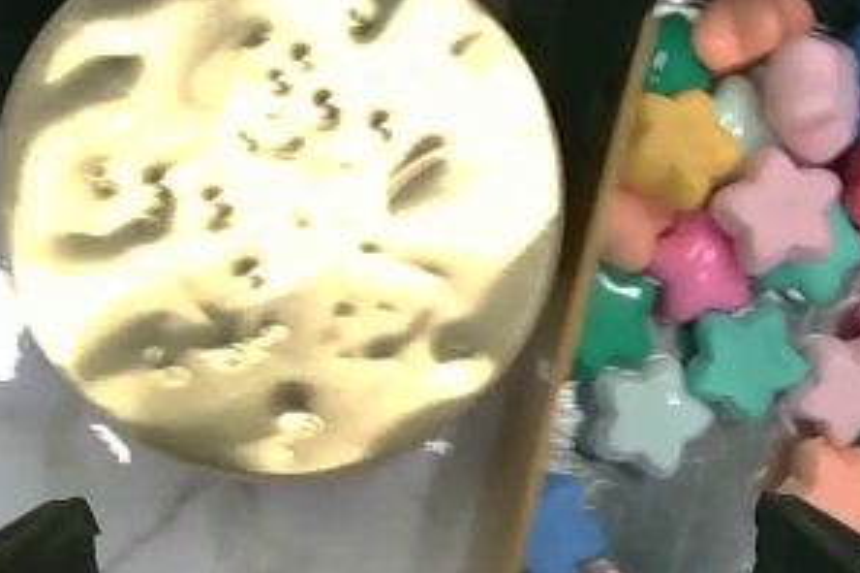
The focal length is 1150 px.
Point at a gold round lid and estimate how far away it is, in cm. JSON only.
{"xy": [277, 196], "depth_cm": 16.5}
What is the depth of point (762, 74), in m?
0.218
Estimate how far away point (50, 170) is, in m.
0.161
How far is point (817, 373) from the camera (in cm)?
22.6
